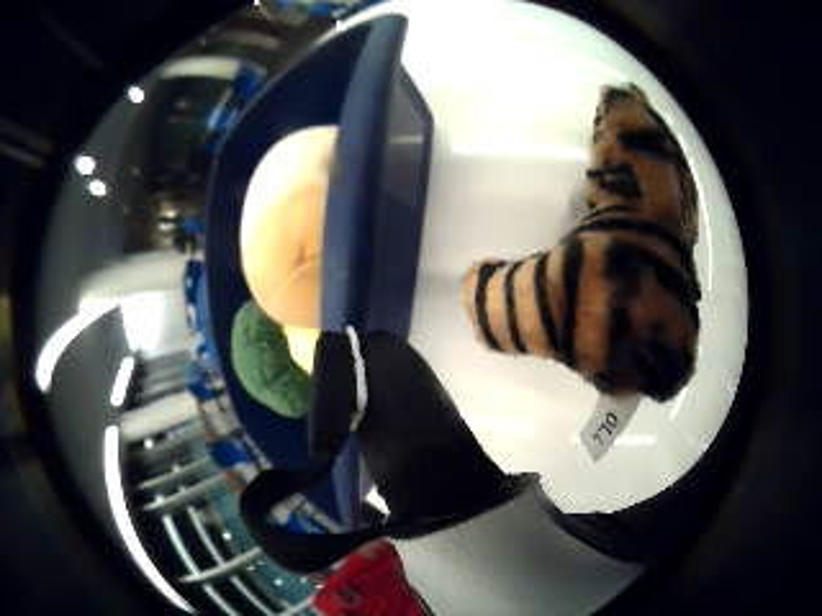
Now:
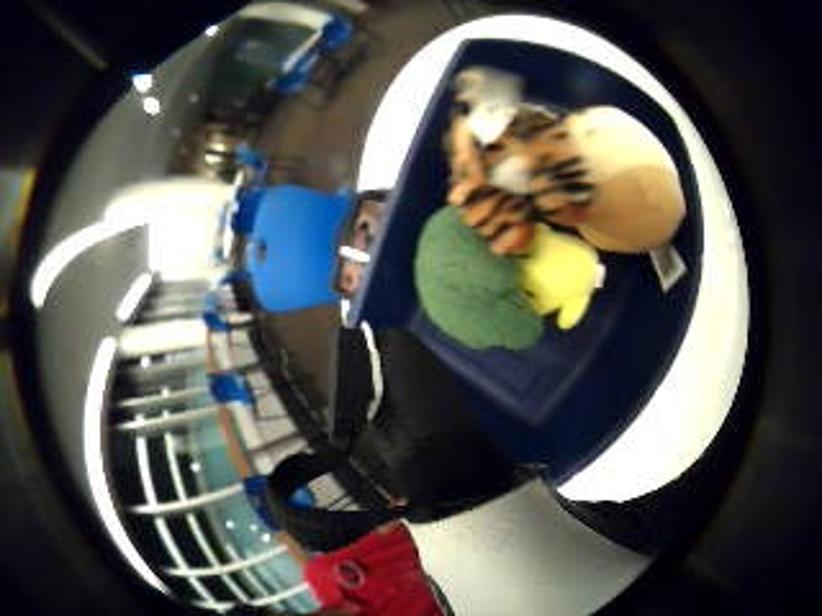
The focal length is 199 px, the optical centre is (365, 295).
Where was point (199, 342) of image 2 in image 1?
[192, 414]
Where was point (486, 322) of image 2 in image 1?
[275, 394]
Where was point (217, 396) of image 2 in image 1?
[220, 462]
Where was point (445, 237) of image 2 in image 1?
[239, 337]
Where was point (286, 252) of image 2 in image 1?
hidden
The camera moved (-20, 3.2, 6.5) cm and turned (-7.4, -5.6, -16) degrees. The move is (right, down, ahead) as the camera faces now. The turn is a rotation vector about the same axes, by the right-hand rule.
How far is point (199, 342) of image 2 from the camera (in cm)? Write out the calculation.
Same point in image 1: (192, 414)
Lens distortion: too large to triangulate
Depth ≈ 263.0 cm
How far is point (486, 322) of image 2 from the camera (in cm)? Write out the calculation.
Same point in image 1: (275, 394)
Lens distortion: too large to triangulate
Depth ≈ 14.7 cm
